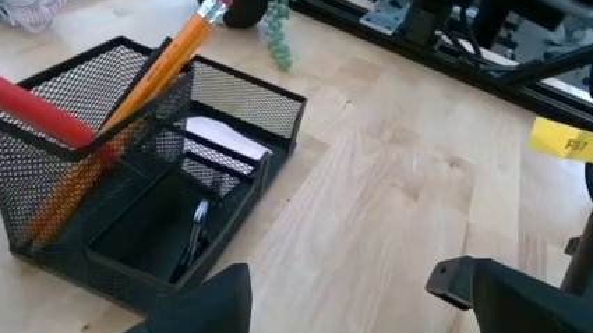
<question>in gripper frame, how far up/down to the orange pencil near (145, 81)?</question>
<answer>Up: 0.030 m</answer>
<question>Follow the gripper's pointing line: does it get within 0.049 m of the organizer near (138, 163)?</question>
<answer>No</answer>
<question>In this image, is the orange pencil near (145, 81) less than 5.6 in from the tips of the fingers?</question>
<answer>No</answer>
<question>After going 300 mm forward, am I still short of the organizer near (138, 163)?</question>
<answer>No</answer>
